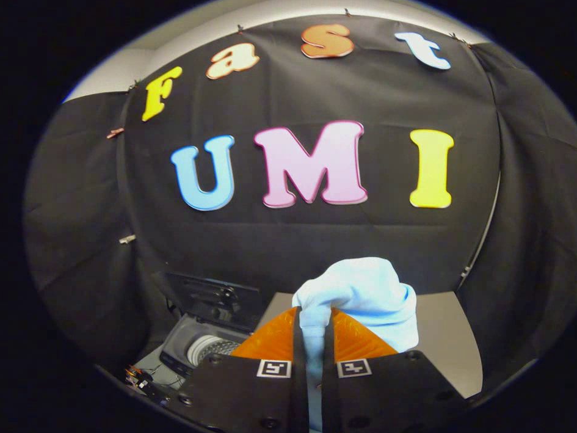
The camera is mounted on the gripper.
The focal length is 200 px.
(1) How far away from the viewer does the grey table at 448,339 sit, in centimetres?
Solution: About 17.5 centimetres.
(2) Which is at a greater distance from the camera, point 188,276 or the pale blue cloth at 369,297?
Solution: I think point 188,276.
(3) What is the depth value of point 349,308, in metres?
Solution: It's about 0.136 metres away.
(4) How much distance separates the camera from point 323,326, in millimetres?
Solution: About 108 millimetres.
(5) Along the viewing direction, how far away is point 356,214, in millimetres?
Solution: Roughly 620 millimetres.
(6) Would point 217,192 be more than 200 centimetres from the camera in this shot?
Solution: nope
